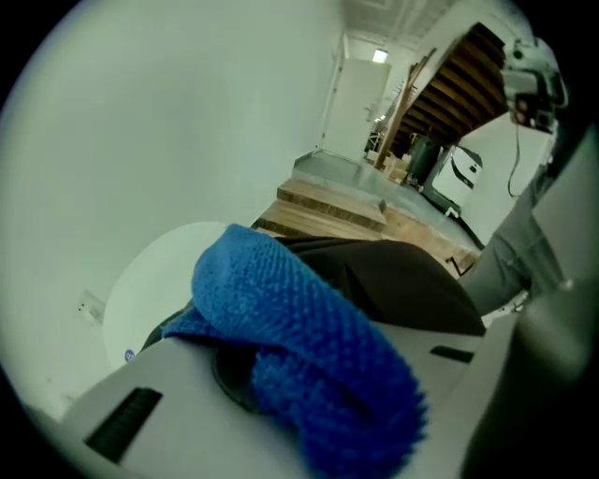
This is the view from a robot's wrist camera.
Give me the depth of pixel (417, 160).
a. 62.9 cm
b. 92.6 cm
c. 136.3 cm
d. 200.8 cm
d. 200.8 cm
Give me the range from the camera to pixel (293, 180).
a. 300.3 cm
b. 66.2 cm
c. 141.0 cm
c. 141.0 cm
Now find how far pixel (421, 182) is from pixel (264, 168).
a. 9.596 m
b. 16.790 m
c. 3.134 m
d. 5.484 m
c. 3.134 m
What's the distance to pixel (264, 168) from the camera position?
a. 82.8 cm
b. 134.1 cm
a. 82.8 cm
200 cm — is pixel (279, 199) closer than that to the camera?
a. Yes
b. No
a. Yes
